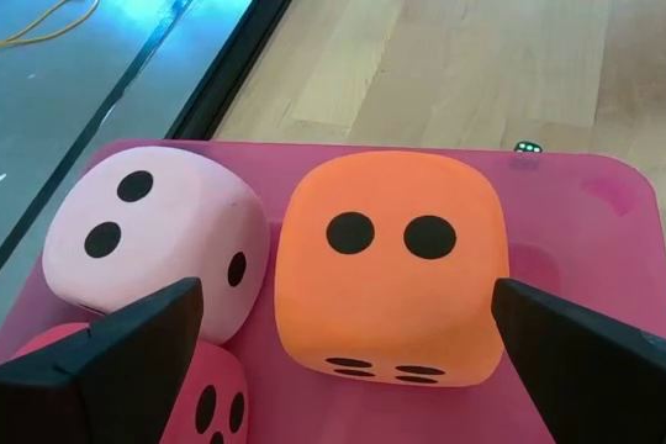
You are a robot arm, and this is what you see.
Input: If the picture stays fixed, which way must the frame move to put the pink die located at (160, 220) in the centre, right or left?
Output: Left
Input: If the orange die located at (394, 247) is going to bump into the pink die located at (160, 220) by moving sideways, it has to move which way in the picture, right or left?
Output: Left
